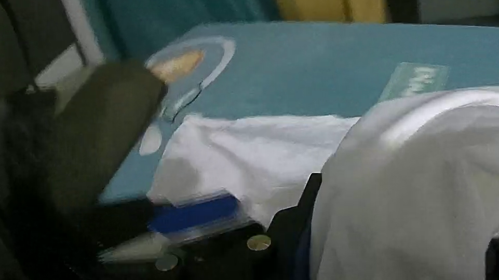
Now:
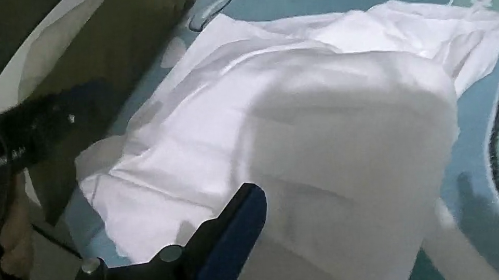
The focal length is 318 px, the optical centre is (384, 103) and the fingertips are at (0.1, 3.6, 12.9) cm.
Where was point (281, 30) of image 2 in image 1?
[242, 135]
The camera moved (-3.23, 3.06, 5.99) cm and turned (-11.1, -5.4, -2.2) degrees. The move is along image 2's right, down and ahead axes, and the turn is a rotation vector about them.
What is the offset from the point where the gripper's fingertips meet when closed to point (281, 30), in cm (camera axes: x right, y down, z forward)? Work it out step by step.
In image 1: (242, 135)
Lens distortion: too large to triangulate
Depth by eye ≈ 28.2 cm
Right of the camera ≈ -9.7 cm
Down from the camera ≈ -6.8 cm
Offset = (right, down, depth) - fingertips = (-9.7, -6.8, 28.2) - (0.1, 3.6, 12.9) = (-9.8, -10.4, 15.3) cm
Would closing now pinch that exact spot? no
